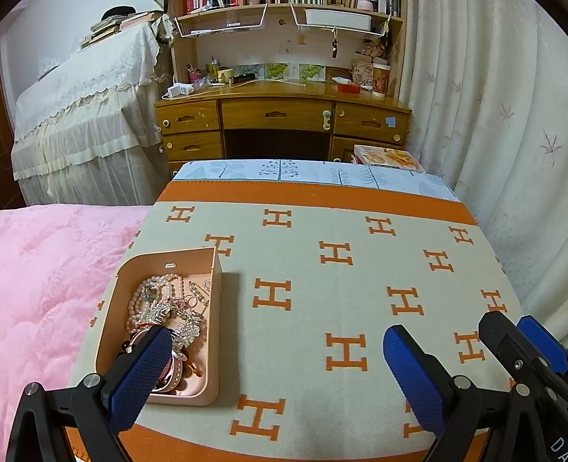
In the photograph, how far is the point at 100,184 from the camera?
119.3 centimetres

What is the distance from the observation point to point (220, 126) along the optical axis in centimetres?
108.1

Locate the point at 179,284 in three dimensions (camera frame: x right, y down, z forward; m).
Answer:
(-0.137, 0.068, 0.306)

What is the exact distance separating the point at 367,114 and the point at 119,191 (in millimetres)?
1358

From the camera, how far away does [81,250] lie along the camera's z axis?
53.0 cm

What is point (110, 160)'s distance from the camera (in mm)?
1101

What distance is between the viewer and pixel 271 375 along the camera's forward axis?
227 millimetres

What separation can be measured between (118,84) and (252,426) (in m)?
1.45

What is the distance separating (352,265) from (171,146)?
3.805 ft

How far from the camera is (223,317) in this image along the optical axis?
276 mm

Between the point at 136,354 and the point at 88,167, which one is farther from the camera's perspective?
the point at 88,167

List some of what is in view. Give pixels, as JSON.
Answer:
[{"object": "pink quilt", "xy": [30, 289]}, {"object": "flowered curtain", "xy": [523, 121]}, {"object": "pink rectangular tray", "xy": [215, 330]}]

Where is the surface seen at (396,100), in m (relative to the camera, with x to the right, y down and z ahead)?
(0.564, -0.668, 1.058)

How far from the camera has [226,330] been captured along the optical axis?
0.869 feet

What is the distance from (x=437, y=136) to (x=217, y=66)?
4.094 ft

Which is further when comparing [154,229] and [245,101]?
[245,101]

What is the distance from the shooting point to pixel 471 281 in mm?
314

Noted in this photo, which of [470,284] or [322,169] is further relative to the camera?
[322,169]
